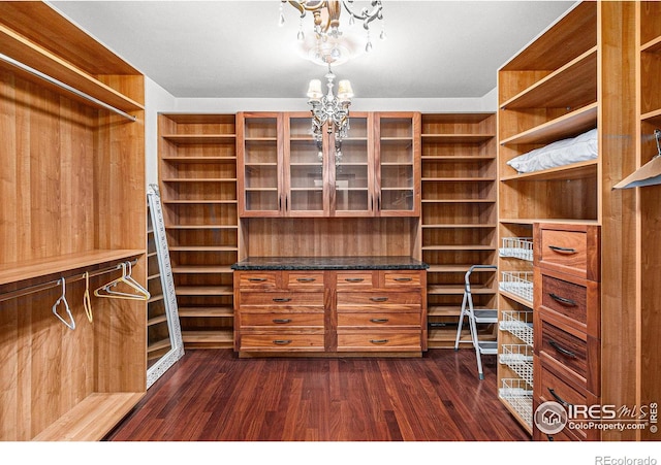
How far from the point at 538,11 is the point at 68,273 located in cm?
315

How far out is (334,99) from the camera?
2.52 metres

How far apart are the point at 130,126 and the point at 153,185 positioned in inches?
42.6

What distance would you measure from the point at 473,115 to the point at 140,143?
2939 mm

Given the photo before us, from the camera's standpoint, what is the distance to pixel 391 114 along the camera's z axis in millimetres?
3428

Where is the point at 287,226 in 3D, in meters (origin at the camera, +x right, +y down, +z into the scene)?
(-0.45, -0.07, 3.79)

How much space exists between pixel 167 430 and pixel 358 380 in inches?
53.1

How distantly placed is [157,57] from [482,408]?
11.5 feet

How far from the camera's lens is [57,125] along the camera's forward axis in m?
2.03

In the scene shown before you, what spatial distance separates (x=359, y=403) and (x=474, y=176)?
8.38ft

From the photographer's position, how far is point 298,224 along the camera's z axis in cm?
379

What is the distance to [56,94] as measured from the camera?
2006 millimetres

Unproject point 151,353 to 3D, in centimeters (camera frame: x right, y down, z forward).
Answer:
(-147, 99, 295)

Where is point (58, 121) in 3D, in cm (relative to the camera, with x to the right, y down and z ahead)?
(-154, -63, 203)

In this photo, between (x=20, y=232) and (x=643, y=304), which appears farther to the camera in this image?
(x=20, y=232)

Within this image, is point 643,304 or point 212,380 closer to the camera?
point 643,304

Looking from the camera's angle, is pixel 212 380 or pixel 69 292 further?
pixel 212 380

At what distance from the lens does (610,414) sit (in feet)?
4.80

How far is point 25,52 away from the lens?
1544 mm

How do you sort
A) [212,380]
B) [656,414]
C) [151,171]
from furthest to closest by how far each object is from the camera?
[151,171]
[212,380]
[656,414]

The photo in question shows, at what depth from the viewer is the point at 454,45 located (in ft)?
8.71

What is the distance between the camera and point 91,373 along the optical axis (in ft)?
7.65

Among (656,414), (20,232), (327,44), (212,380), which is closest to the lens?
(656,414)
